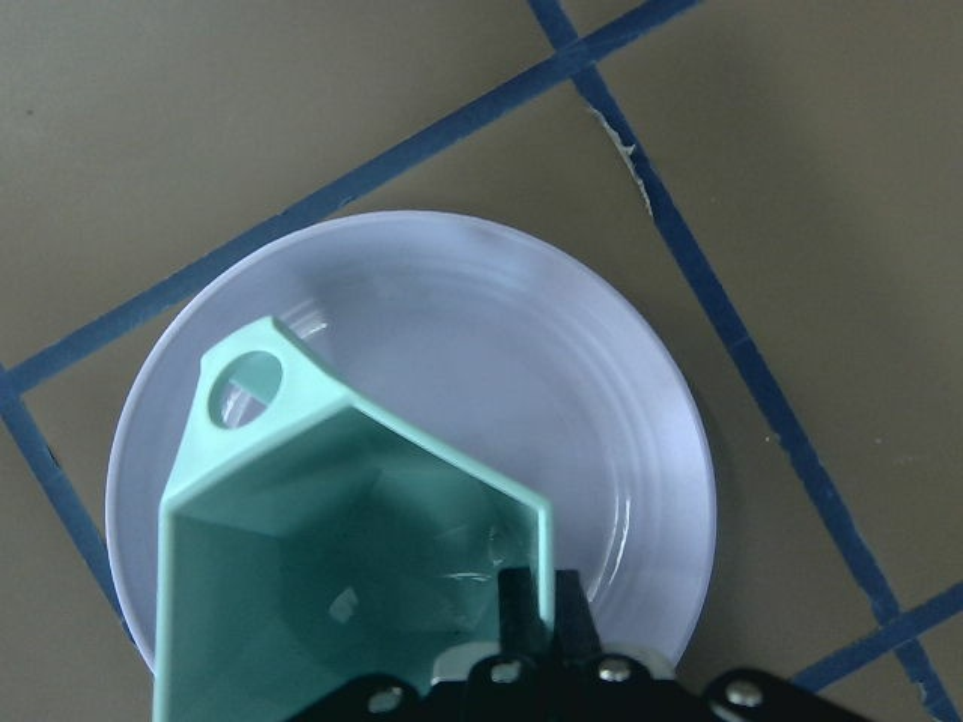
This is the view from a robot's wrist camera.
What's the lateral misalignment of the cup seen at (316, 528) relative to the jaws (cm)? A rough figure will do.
7 centimetres left.
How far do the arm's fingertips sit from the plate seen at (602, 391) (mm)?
100 millimetres.
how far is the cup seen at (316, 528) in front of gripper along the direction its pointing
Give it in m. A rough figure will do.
0.06 metres.
